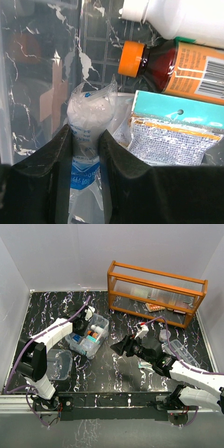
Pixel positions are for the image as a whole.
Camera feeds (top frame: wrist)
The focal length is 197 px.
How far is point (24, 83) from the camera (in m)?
0.226
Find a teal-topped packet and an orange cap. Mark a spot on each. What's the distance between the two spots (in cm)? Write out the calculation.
Teal-topped packet: at (177, 128), depth ~ 16.4 cm
Orange cap: at (131, 59), depth ~ 15.7 cm
Gap in the image plane ~ 7.0 cm
Depth gap = 16.4 - 15.7 = 0.7 cm
Straight-line distance = sqrt(gap in the image plane**2 + depth gap**2) = sqrt(7.0**2 + 0.7**2) = 7.0 cm
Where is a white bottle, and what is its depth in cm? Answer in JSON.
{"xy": [192, 8], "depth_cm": 12.9}
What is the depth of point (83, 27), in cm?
19.0
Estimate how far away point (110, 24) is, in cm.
18.4
